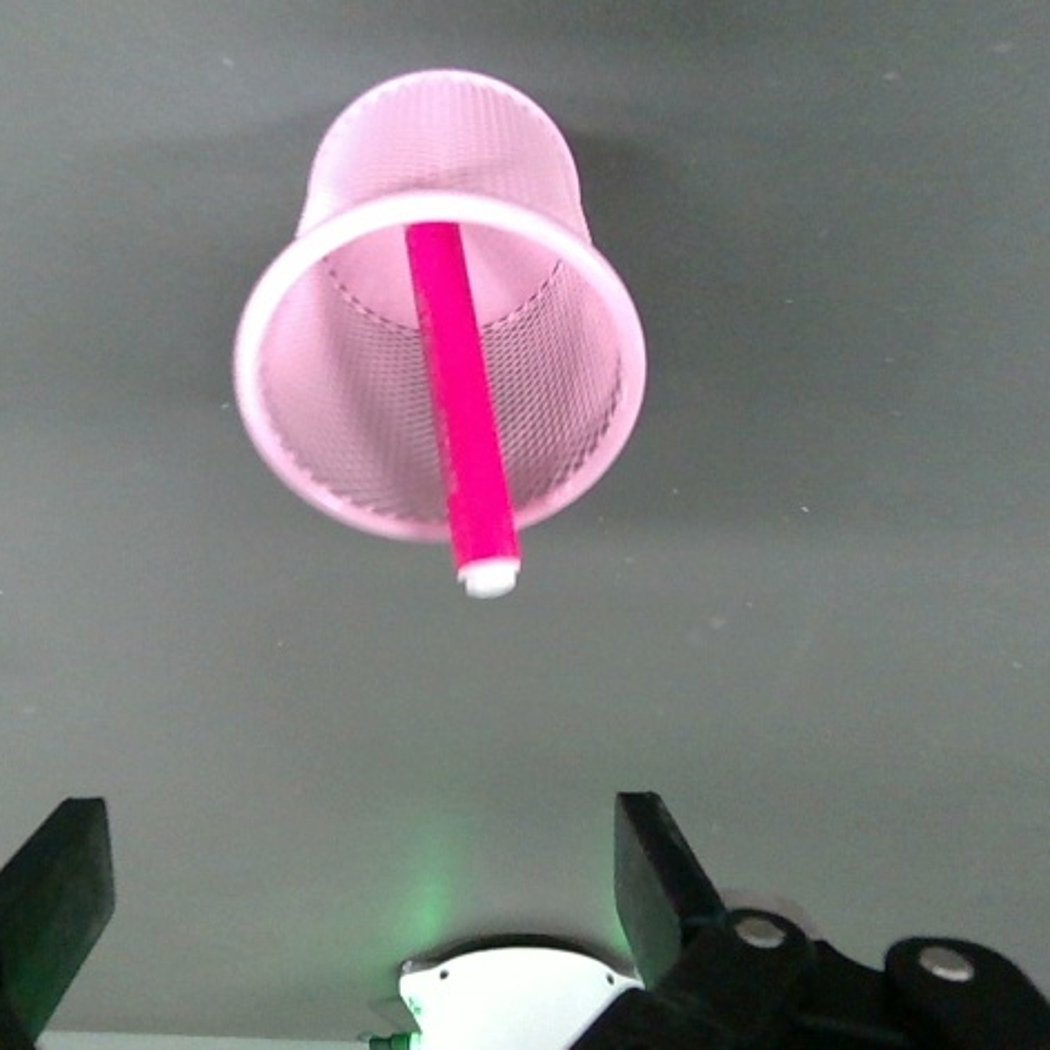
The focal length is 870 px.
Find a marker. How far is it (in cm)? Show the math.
Pixel: (457, 394)
Edges: (438, 413), (493, 405)
Apparent size = sqrt((493 - 438)^2 + (413 - 405)^2) = 56 px
True size ≈ 1.3 cm
Depth = focal length * true size / apparent size = 870 * 1.3 / 56 = 20.2 cm
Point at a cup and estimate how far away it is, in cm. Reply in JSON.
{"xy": [337, 394], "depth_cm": 23.5}
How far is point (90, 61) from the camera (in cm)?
23.3
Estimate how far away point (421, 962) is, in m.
0.657
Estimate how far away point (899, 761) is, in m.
0.454
